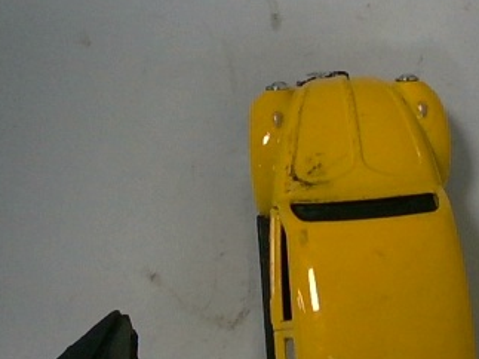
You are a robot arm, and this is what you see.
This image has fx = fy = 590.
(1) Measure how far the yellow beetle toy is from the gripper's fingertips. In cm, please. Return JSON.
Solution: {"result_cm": 1.2}
